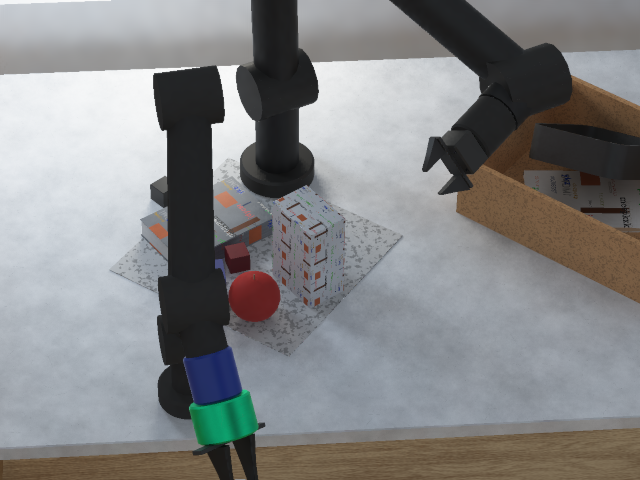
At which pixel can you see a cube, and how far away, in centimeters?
(237,258), 371.6 centimeters

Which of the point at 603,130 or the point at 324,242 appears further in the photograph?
the point at 603,130

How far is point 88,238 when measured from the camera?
12.456 ft

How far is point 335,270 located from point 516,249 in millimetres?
329

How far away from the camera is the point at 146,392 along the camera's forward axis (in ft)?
11.614

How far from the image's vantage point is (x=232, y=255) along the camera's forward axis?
3.719 meters

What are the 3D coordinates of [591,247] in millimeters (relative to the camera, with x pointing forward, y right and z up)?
(3696, 439, -12)

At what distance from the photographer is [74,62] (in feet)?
13.768

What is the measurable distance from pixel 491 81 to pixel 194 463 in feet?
4.185

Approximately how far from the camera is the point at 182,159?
3.001m

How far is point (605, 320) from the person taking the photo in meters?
3.669

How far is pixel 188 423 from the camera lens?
3.493 metres

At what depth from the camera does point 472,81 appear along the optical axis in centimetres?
411.5

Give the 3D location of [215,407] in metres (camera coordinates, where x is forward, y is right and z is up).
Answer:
(3.001, -0.137, -0.220)

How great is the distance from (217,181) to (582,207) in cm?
62.2

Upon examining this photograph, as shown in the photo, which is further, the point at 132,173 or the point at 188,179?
the point at 132,173

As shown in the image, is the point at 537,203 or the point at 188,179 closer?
the point at 188,179

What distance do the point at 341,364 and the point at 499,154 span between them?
0.521m
